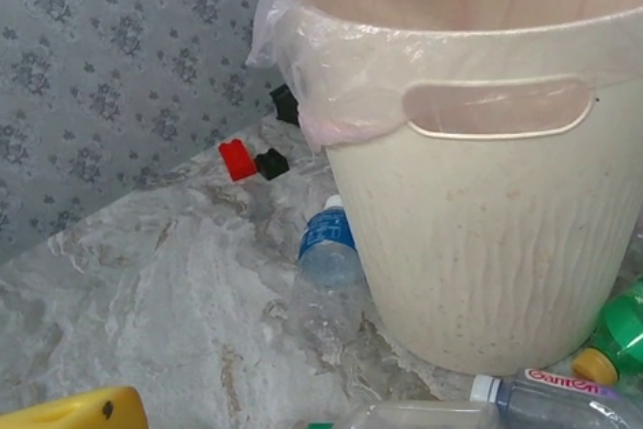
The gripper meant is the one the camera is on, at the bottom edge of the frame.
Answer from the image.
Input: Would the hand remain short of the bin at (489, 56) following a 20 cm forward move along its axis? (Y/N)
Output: N
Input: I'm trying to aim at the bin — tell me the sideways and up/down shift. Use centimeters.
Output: 3.8 cm to the right, 3.2 cm up
